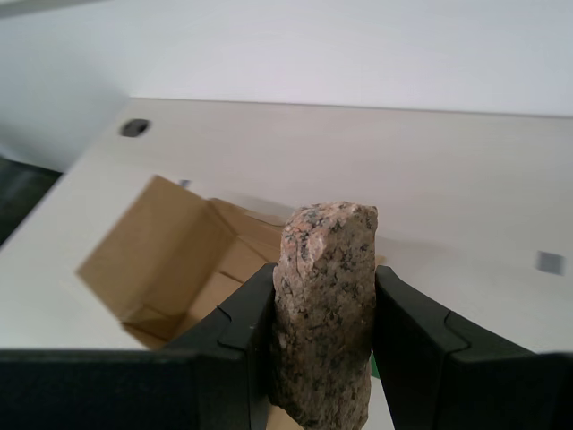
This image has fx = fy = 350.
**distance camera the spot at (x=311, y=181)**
0.602 m

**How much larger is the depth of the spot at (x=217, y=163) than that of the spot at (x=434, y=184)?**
0.196 m

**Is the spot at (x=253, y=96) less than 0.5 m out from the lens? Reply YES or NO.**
NO

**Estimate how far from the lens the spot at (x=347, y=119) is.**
0.653 m

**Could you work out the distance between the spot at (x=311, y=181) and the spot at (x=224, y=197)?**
0.168 m

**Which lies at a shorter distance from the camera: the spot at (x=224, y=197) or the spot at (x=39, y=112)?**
the spot at (x=224, y=197)

